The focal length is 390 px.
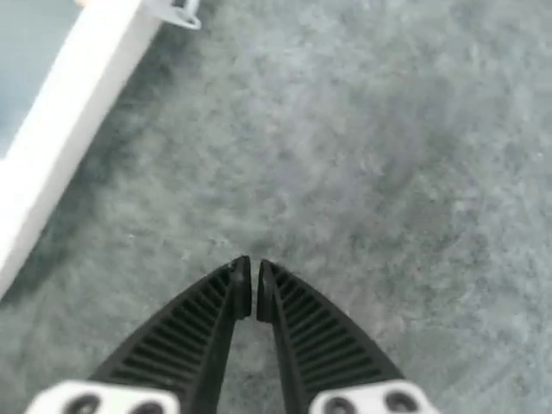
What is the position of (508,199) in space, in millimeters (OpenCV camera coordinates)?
(91, -3, 158)

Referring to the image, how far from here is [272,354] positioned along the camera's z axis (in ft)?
0.443

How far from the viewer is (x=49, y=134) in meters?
0.105

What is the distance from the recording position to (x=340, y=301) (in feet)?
0.463

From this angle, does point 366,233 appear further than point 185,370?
Yes

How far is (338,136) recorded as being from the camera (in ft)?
0.469

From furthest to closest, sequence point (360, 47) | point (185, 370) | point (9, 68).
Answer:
1. point (360, 47)
2. point (9, 68)
3. point (185, 370)

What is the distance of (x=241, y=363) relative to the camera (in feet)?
0.436

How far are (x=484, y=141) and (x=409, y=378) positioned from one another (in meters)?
0.097

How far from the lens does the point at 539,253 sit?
16.0 cm

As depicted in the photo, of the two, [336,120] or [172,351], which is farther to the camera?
[336,120]

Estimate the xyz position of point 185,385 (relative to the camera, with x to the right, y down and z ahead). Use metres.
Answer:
(-0.020, 0.037, 0.080)

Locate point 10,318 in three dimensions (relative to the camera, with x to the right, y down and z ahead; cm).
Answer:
(-8.3, 3.4, 11.8)

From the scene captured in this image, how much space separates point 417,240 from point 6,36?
154mm

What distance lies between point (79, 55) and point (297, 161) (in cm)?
7.3

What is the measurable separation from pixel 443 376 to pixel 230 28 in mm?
150

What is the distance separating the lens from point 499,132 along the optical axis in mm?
158

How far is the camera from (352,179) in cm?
14.4

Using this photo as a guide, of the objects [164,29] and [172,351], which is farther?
[164,29]

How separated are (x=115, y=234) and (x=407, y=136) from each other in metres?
0.110

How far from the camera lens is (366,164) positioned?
145mm

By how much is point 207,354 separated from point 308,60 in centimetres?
10.4

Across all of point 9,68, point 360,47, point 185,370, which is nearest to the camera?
point 185,370
